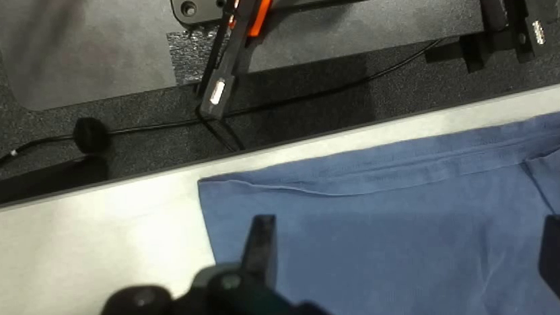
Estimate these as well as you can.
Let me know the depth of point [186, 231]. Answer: It's roughly 45.0cm from the lens.
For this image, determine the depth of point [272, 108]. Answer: Maybe 128.4cm.
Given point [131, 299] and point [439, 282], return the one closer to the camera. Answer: Pretty sure it's point [131, 299].
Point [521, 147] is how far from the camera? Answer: It's about 44.7cm away.
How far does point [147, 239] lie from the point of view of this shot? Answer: 44.9cm from the camera.
